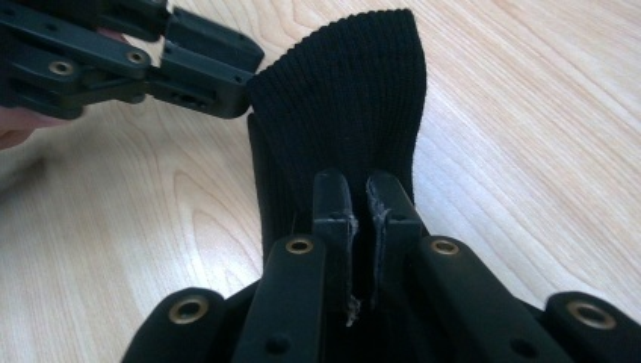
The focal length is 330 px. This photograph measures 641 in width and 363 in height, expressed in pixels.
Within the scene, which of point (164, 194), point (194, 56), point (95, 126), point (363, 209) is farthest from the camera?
point (95, 126)

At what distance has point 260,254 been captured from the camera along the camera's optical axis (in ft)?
0.537

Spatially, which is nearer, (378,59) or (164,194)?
(378,59)

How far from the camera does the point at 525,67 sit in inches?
7.25

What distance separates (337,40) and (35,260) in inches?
8.00

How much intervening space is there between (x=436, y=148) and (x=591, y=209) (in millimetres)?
74

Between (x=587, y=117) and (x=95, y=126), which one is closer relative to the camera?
(x=587, y=117)

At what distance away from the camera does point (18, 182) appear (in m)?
0.203

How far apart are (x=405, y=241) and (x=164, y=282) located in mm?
140

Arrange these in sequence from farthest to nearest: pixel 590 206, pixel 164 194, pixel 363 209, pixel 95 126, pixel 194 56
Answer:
pixel 95 126, pixel 164 194, pixel 590 206, pixel 194 56, pixel 363 209

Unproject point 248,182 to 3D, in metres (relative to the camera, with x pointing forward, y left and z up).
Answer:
(0.180, 0.039, -0.001)

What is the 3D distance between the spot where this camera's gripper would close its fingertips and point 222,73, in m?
0.072

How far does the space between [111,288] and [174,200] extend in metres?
0.054

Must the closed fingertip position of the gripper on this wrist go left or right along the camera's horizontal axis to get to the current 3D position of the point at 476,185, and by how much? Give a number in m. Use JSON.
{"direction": "right", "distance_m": 0.069}

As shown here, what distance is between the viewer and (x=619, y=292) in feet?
0.448

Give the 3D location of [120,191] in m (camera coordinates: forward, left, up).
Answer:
(0.190, 0.116, -0.006)

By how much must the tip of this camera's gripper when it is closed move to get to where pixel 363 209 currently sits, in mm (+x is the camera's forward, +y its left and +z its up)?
(-19, -3, -1)

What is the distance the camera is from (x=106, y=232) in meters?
0.181

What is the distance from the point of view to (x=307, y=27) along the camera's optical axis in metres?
0.218

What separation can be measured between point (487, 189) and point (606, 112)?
7.6cm

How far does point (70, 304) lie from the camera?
0.168m

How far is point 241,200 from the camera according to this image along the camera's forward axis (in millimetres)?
177

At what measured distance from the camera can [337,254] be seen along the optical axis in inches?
2.96

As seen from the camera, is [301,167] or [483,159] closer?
[301,167]

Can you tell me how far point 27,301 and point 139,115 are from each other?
0.389 ft

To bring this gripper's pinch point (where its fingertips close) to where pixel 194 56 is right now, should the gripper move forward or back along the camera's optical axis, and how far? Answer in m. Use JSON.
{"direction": "forward", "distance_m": 0.018}

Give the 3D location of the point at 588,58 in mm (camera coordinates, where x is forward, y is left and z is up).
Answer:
(181, -149, 68)
